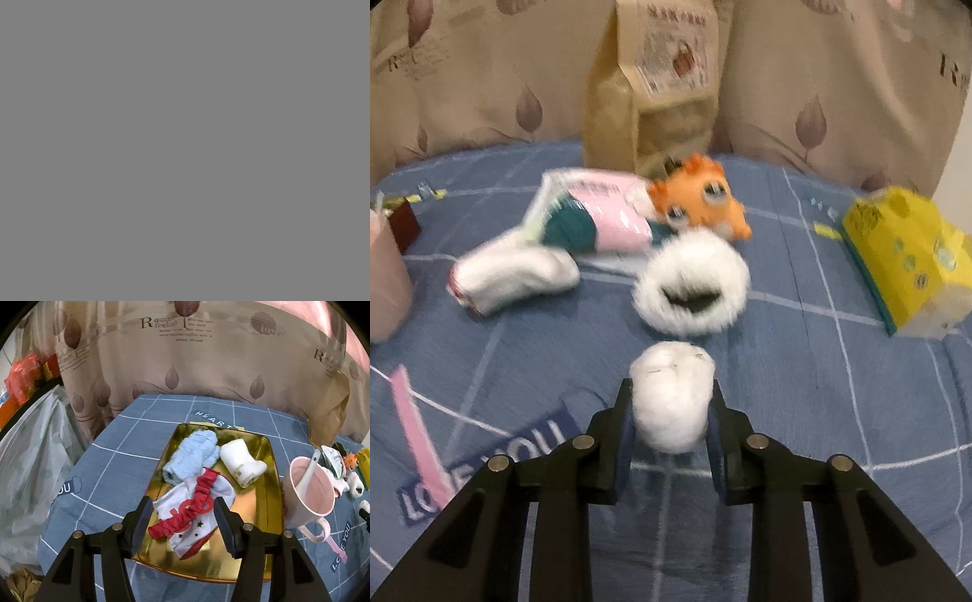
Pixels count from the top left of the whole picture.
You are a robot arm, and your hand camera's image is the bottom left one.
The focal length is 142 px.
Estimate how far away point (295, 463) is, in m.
0.156
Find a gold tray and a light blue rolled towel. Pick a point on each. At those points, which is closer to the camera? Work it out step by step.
Gold tray: at (266, 509), depth ≈ 18.6 cm
Light blue rolled towel: at (192, 456), depth ≈ 21.9 cm
Depths: 18.6 < 21.9
Closer to the camera: gold tray
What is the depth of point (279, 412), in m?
0.378
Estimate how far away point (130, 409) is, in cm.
39.2
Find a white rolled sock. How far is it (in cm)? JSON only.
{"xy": [243, 463], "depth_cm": 21.2}
